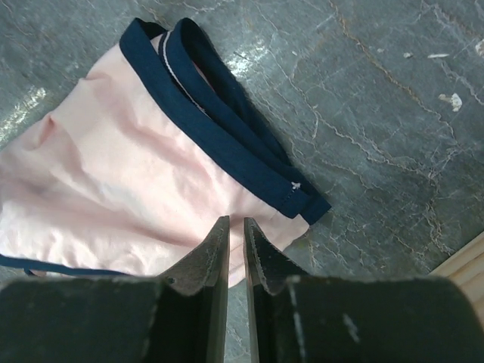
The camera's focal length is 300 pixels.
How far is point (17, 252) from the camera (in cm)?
17.3
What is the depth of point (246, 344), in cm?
20.1
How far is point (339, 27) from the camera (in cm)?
14.5
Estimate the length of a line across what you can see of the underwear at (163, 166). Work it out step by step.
Actual span ≈ 16.5 cm
Opposite edges: (25, 268), (249, 104)
Span in the image = √((249 - 25)² + (268 - 104)²) = 278 px
